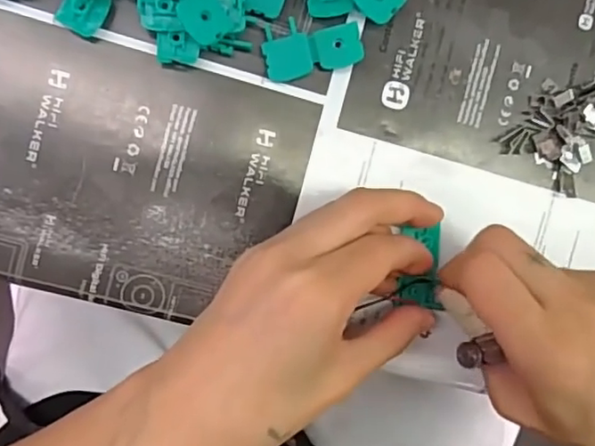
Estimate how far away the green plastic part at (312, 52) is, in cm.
26.2
